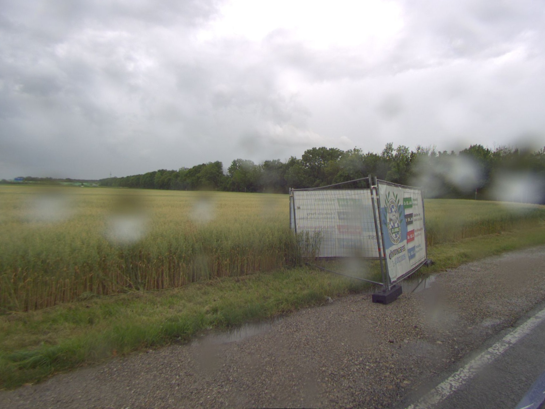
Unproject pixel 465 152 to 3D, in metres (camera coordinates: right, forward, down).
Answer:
(42.22, 72.31, -10.84)

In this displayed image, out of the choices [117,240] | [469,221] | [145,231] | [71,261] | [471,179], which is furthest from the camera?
[471,179]

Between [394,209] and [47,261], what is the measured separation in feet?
19.4

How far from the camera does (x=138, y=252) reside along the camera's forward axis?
261 inches

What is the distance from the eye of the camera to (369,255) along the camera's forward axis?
879 cm

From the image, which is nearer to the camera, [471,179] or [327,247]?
[327,247]

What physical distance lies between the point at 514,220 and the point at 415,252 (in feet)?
51.3

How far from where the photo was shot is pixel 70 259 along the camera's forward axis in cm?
549

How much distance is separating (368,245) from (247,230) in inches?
126

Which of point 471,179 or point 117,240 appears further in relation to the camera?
point 471,179

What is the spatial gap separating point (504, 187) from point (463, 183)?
7.79 metres

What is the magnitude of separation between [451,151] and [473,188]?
12749 millimetres

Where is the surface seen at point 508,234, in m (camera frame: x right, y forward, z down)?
(10.91, 15.24, 1.34)

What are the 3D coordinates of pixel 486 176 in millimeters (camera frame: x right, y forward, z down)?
(43609, 67184, -5597)

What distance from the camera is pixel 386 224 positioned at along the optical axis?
5.81 metres

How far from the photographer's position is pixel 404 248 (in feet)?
21.0

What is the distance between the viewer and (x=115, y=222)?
8402 mm

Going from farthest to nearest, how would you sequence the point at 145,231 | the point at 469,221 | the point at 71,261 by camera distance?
the point at 469,221, the point at 145,231, the point at 71,261

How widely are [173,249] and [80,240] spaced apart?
5.32 feet

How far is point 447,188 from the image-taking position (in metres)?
75.1

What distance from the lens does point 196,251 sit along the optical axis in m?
6.90

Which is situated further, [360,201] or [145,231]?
[360,201]

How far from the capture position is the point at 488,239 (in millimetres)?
13416
